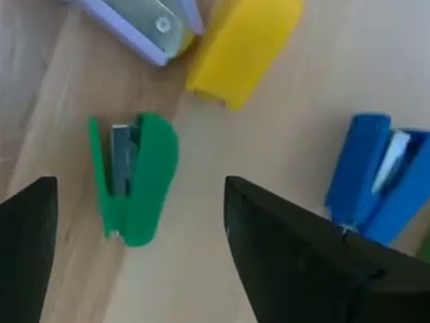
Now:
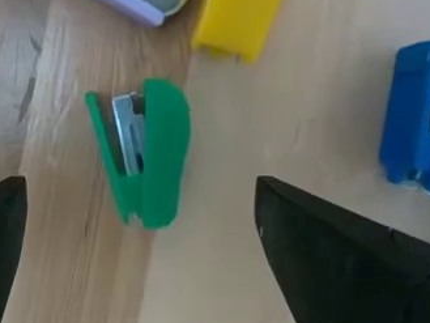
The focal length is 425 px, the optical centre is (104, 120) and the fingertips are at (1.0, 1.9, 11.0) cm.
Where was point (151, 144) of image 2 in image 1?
[141, 173]
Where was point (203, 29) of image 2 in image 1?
[200, 77]
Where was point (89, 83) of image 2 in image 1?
[88, 105]
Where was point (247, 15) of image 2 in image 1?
[240, 72]
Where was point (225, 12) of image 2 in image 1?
[222, 66]
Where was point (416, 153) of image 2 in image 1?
[356, 205]
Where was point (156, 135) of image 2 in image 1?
[146, 165]
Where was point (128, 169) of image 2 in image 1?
[117, 191]
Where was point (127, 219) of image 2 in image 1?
[109, 234]
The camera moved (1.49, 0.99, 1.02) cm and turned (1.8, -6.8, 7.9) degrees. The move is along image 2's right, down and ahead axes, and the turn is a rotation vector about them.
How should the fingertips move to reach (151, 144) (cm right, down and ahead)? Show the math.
Same point in image 1: (141, 173)
Lens distortion: small
Corrected for the turn = (141, 173) rotated by (-1.8, 6.8, -7.9) degrees = (201, 178)
Disparity in x = 201 - 151 = 50 px
Pixels from centre = 201 - 104 = 97 px
Depth = (focal length * move right - pixels from centre * move ahead) / disparity = (425 * 1.49 - 97 * 1.02) / 50 = (633.25 - 98.94) / 50 = 534.31 / 50 = 10.7 cm
Right of the camera = (x - centre x) * depth / focal length = (151 - 104) * 10.7 / 425 = 1.2 cm
Down from the camera = (y - centre y) * depth / focal length = (144 - 120) * 10.7 / 425 = 0.6 cm
From the fingertips = (right, down, depth) - fingertips = (1.2, 0.6, 10.7) - (1.0, 1.9, 11.0) = (0.2, -1.3, -0.3) cm
Would the fingertips close on that exact spot? maybe
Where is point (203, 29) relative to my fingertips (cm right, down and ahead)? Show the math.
Same point in image 1: (200, 77)
Lens distortion: small
Corrected for the turn = (200, 77) rotated by (-1.8, 6.8, -7.9) degrees = (248, 72)
Disparity in x = 248 - 203 = 45 px
Pixels from centre = 248 - 104 = 144 px
Depth = (focal length * move right - pixels from centre * move ahead) / disparity = (425 * 1.49 - 144 * 1.02) / 45 = (633.25 - 146.88) / 45 = 486.37 / 45 = 10.8 cm
Right of the camera = (x - centre x) * depth / focal length = (203 - 104) * 10.8 / 425 = 2.5 cm
Down from the camera = (y - centre y) * depth / focal length = (29 - 120) * 10.8 / 425 = -2.3 cm
From the fingertips = (right, down, depth) - fingertips = (2.5, -2.3, 10.8) - (1.0, 1.9, 11.0) = (1.5, -4.2, -0.2) cm
Would the fingertips close on that exact spot? no
